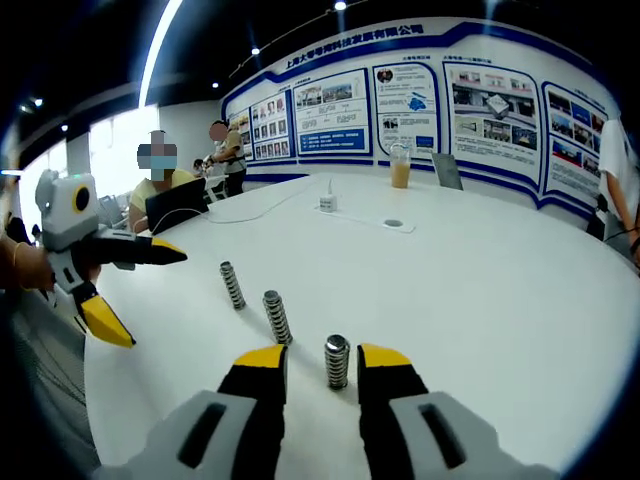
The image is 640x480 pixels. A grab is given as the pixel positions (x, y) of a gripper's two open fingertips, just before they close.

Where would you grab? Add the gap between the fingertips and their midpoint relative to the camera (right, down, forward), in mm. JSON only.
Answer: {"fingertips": [[293, 367], [381, 367]], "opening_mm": 61, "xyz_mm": [9, 83, 126]}

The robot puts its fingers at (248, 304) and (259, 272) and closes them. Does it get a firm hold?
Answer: No

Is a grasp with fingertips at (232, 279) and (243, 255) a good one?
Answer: No

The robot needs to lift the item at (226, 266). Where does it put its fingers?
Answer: [[226, 304], [240, 273]]

